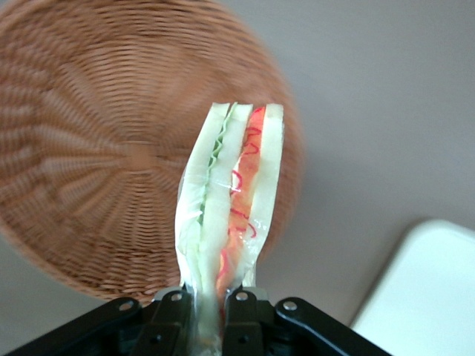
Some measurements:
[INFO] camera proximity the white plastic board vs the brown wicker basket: the brown wicker basket
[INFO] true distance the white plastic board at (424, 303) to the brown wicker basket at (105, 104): 420 millimetres
